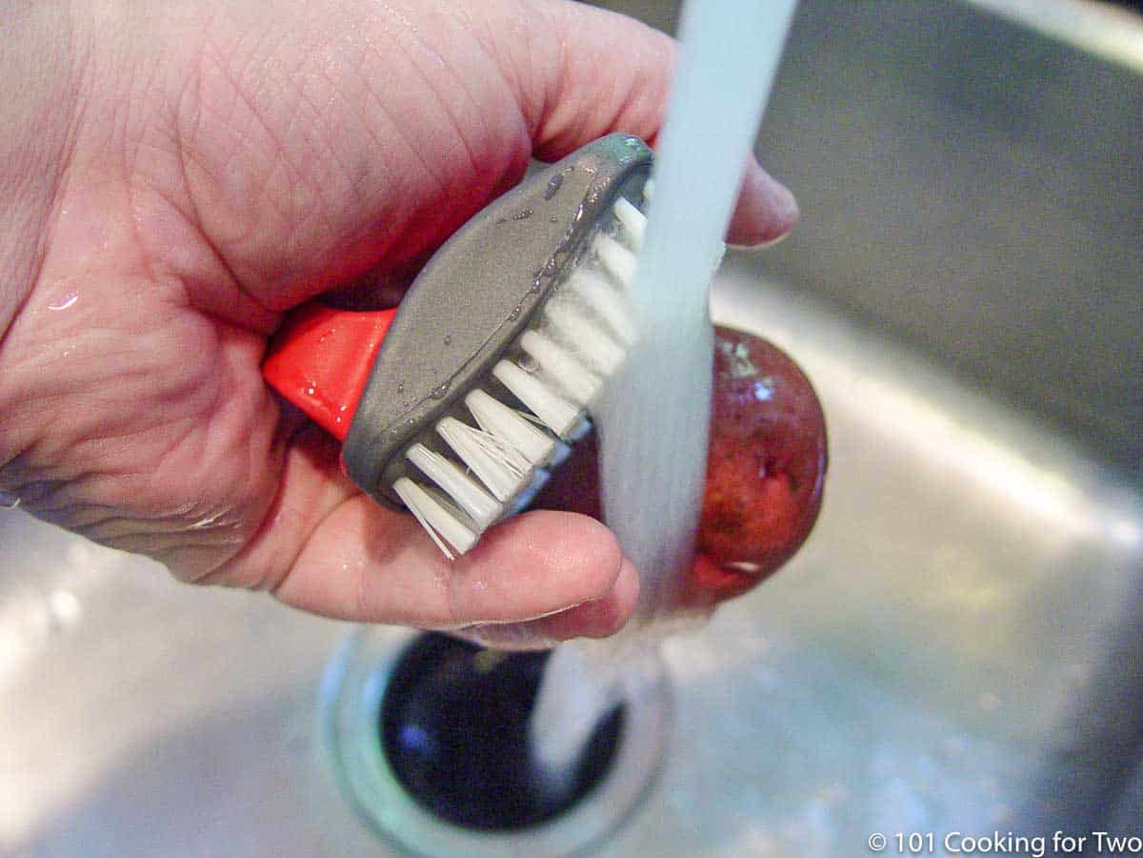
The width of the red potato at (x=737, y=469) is 5 cm.
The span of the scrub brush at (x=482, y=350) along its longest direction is 9 cm.
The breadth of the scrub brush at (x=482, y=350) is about 4 cm.
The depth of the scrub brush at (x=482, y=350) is 30 cm.
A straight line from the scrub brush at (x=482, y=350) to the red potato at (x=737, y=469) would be 8 cm long.
